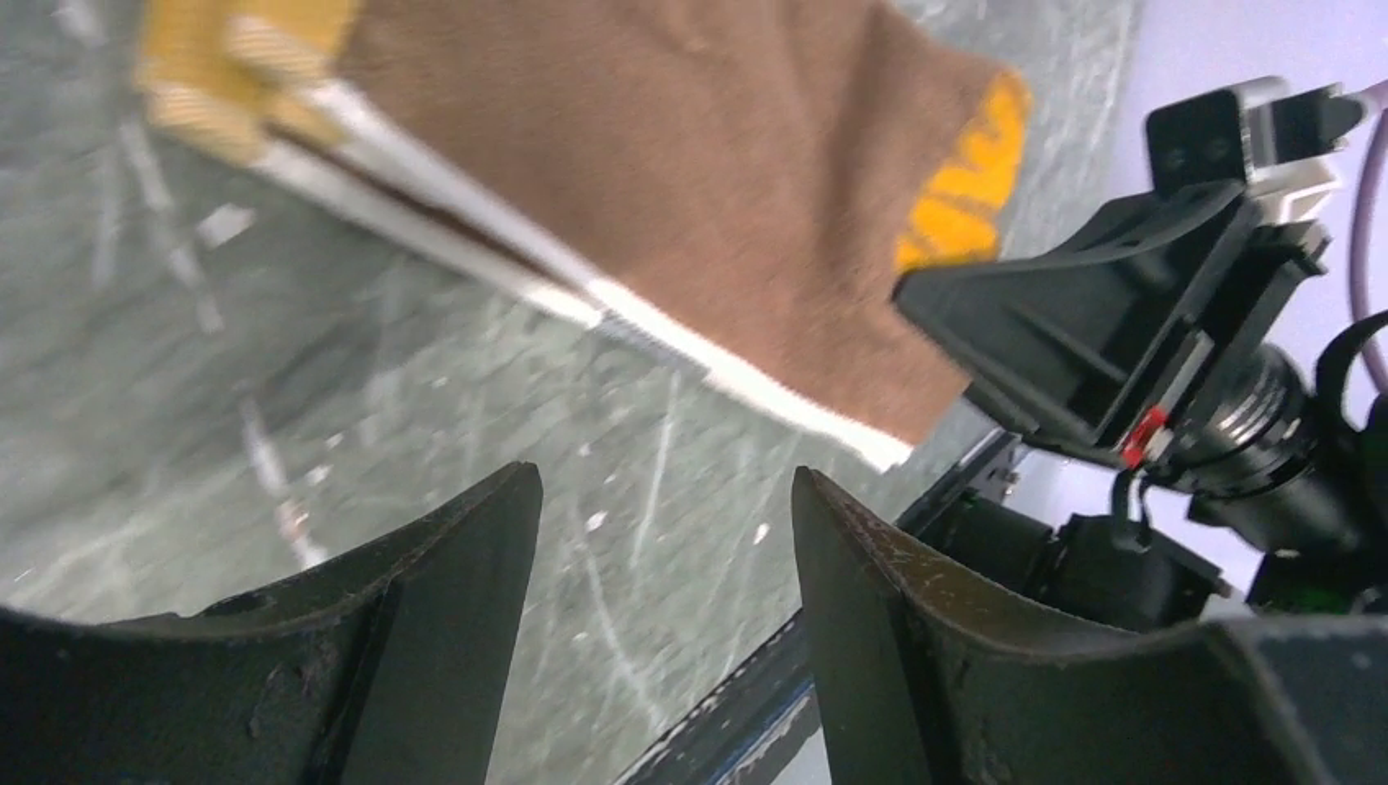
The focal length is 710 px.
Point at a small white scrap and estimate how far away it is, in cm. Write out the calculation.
Position in the image: (228, 219)
Edge pixels: (200, 238), (250, 208)
Apparent size = √((250 - 200)² + (238 - 208)²) = 58 px
Physical size ≈ 1.1 cm
Distance = focal length · physical size / apparent size = 710 · 1.1 / 58 = 13.5 cm
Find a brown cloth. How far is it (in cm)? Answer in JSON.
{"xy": [743, 118], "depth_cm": 20.3}
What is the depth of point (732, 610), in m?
0.33
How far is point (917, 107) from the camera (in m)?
0.22
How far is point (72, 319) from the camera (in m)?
0.13
